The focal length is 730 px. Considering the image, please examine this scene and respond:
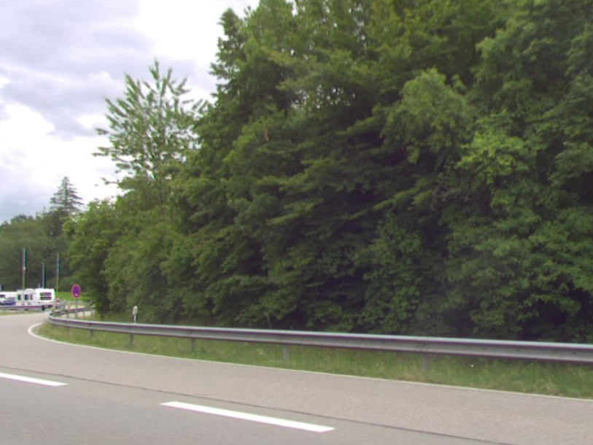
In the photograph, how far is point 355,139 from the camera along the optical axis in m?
20.3

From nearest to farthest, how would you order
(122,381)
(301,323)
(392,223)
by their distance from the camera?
(122,381), (392,223), (301,323)

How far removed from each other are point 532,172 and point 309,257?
6810 mm

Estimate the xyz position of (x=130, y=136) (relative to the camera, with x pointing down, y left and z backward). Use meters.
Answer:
(-3.77, 7.42, -34.20)

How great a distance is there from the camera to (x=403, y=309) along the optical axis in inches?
653

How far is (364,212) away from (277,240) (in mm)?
2439

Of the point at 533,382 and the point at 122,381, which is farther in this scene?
the point at 122,381

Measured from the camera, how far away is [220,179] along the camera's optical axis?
24.0 meters

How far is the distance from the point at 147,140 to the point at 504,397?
2839cm

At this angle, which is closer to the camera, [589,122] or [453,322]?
[589,122]

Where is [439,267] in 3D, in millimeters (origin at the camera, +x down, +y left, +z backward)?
(1020, -3337, -16737)

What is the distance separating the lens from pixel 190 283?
89.7 ft

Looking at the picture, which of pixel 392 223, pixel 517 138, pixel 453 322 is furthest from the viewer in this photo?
pixel 453 322

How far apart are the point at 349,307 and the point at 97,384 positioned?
898cm

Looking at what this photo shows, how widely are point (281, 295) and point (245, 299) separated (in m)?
4.68

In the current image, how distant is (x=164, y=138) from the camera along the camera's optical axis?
35415mm

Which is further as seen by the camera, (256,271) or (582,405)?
(256,271)

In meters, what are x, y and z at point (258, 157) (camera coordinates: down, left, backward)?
(-1.63, 0.96, -19.21)

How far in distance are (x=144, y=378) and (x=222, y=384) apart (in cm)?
175

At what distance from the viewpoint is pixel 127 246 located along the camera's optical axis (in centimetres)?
3367

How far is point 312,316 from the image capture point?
2180 centimetres

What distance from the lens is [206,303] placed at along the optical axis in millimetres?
24737

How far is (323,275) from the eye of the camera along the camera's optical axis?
19297 millimetres
